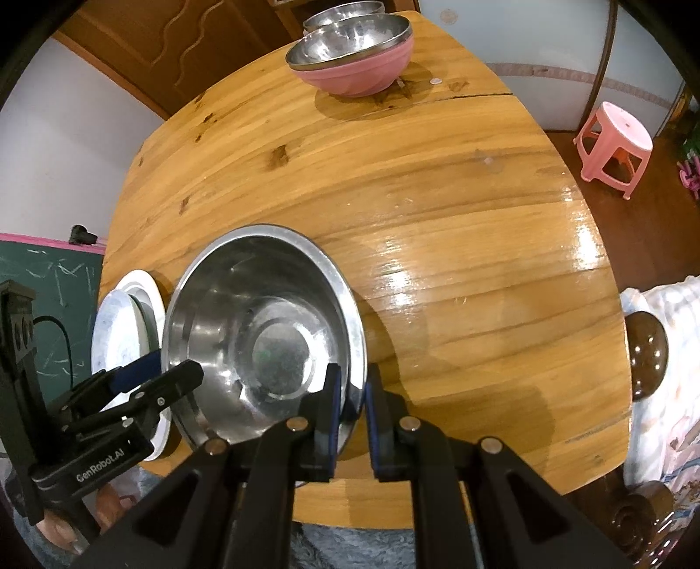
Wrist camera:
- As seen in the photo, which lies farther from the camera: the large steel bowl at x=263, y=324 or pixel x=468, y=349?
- The large steel bowl at x=263, y=324.
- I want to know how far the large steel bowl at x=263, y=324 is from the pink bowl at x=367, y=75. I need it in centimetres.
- 21.9 centimetres.
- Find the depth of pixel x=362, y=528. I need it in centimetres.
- 13.8 centimetres.
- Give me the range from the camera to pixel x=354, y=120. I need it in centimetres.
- 20.4 centimetres.
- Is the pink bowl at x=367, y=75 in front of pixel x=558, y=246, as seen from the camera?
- No.
